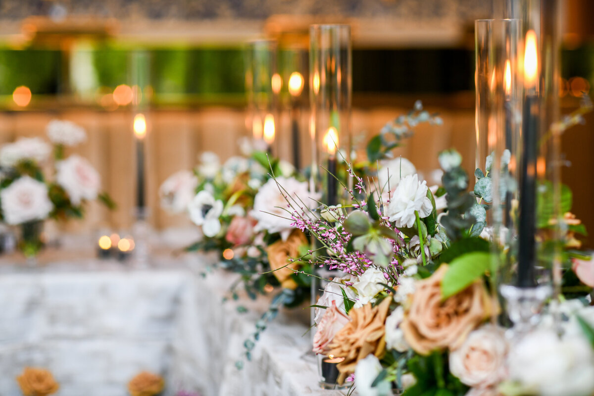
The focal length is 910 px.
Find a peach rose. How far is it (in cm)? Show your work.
Position in the image: (443, 314)
Endpoints: (405, 334), (486, 291)
Apparent size = sqrt((486 - 405)**2 + (334 - 291)**2) = 92 px
Real size ~ 9.9 cm
Depth = focal length * real size / apparent size = 910 * 9.9 / 92 = 97.9 cm
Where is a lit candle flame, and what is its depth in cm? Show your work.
Position in the image: (530, 60)
Endpoints: (529, 86), (531, 30)
Apparent size = sqrt((531 - 529)**2 + (86 - 30)**2) = 56 px
Real size ~ 5.9 cm
Depth = focal length * real size / apparent size = 910 * 5.9 / 56 = 95.9 cm
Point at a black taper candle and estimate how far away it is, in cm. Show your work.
Position in the image: (528, 196)
Endpoints: (526, 286), (533, 94)
Apparent size = sqrt((533 - 526)**2 + (286 - 94)**2) = 192 px
Real size ~ 20.3 cm
Depth = focal length * real size / apparent size = 910 * 20.3 / 192 = 96.2 cm
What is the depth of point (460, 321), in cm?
97.5
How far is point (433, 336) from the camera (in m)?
0.975
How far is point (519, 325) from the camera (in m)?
0.942
